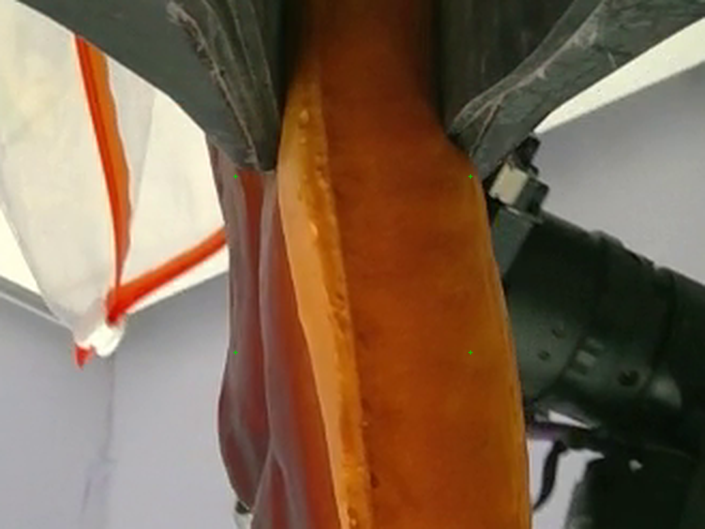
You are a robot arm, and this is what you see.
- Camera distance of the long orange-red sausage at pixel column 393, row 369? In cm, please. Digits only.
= 10.4
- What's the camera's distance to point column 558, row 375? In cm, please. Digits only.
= 27.4
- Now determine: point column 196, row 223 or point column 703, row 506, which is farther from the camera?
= point column 196, row 223
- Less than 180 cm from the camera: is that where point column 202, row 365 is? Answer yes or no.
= Yes.
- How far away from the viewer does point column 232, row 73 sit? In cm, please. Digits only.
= 10.0
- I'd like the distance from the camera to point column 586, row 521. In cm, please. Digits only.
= 26.3
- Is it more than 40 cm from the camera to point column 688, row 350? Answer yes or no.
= No.
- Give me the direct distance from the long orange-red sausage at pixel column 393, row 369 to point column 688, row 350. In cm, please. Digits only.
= 19.3
